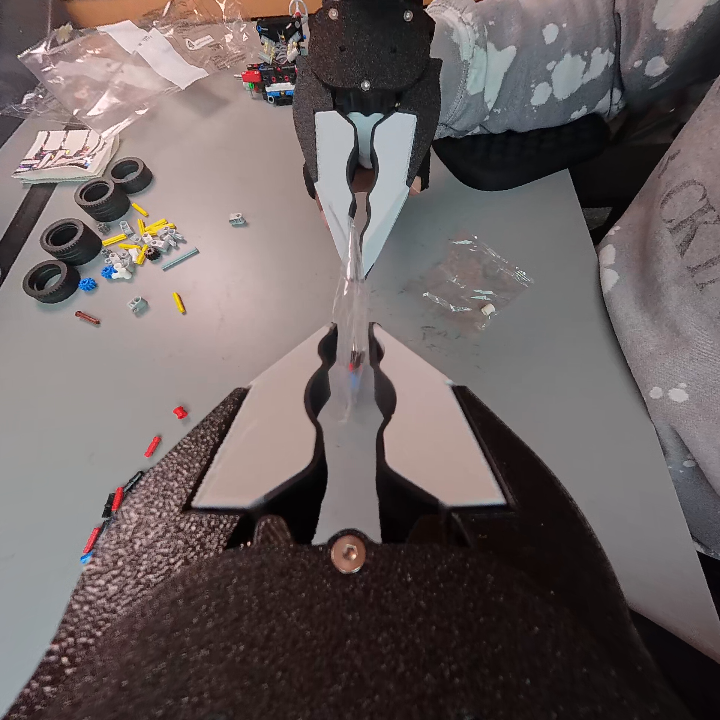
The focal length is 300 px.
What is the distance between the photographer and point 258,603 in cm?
4.6

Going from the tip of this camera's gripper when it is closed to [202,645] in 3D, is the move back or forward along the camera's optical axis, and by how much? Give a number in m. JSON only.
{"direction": "back", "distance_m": 0.111}

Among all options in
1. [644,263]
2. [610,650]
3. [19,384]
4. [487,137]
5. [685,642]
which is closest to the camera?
[610,650]

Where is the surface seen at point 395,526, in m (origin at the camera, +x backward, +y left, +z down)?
(-0.206, -0.024, 0.113)

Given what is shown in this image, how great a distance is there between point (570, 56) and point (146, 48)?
47.5cm

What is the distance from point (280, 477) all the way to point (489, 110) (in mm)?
365

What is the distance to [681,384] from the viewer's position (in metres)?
0.20

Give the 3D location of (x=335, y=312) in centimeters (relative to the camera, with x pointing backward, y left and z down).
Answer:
(-24.9, 2.0, -3.9)

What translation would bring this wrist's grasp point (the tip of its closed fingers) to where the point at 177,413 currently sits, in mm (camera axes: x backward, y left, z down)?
(-86, 144, 57)

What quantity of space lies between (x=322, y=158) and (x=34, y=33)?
562 mm

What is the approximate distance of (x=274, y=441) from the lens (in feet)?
0.25

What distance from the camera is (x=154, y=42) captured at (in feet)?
1.23

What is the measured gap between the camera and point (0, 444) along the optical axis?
0.798 ft

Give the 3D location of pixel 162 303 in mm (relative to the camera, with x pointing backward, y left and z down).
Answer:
(-287, 187, -54)

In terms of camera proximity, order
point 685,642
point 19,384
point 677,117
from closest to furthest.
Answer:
point 685,642, point 19,384, point 677,117

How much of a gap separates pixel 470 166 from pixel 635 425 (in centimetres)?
27.5

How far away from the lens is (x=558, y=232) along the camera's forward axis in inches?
11.40

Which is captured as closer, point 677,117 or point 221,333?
point 221,333

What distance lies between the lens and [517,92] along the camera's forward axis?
27.7cm

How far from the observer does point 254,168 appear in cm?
34.9

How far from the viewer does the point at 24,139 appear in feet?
1.29

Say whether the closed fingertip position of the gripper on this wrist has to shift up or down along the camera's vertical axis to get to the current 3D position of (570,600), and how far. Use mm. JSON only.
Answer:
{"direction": "down", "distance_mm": 54}

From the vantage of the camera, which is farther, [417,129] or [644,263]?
[644,263]

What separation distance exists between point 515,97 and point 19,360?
20.17 inches

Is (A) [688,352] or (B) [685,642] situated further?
(A) [688,352]

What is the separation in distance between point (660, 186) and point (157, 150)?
1.700ft

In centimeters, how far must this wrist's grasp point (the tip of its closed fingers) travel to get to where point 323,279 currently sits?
15.2
